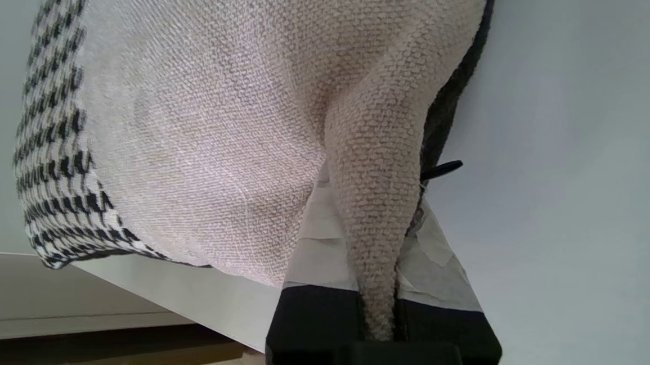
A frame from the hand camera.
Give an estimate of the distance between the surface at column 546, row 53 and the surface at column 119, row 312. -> 63.5 cm
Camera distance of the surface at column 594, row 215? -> 13.4 cm
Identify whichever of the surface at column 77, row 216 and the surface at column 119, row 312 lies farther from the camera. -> the surface at column 119, row 312
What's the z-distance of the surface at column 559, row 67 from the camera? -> 14.5 cm
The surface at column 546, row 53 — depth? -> 14.9 cm
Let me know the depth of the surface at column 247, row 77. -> 11.4 cm
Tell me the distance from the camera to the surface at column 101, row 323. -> 54.2 cm
